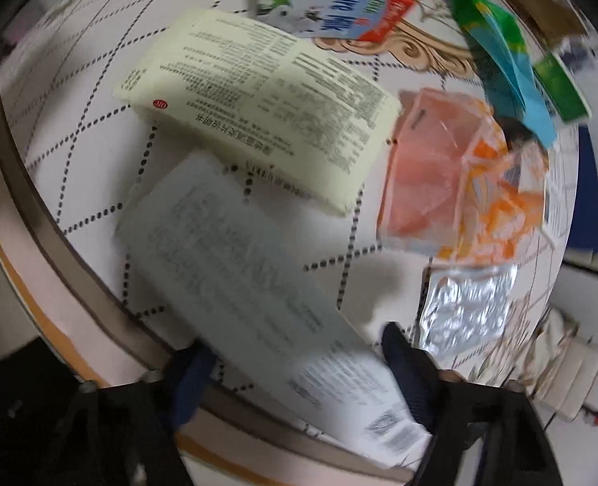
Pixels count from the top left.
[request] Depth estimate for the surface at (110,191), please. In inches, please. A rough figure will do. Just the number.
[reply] 4
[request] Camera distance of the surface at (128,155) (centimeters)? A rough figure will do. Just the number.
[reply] 10
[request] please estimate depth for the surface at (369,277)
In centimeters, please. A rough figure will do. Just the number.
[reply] 14
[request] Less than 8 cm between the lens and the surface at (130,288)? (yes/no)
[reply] No
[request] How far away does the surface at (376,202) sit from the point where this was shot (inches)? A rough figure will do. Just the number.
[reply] 5
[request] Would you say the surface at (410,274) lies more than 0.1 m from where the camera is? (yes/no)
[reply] Yes
